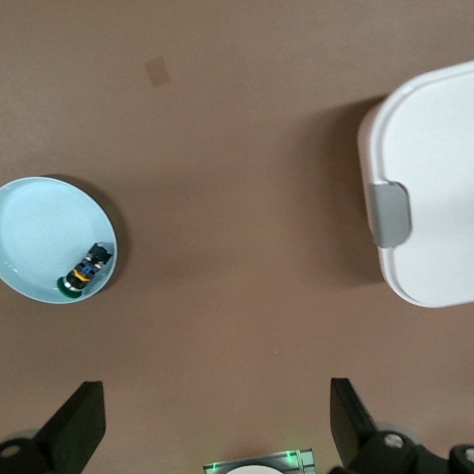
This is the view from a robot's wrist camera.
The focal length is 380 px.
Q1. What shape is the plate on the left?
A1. The plate is round.

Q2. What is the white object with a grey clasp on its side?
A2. A lidded container

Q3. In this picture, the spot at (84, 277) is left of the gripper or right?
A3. Left.

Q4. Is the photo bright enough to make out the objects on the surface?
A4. Yes, the lighting is good enough to see the objects clearly.

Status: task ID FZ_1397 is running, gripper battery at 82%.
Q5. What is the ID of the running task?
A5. FZ_1397

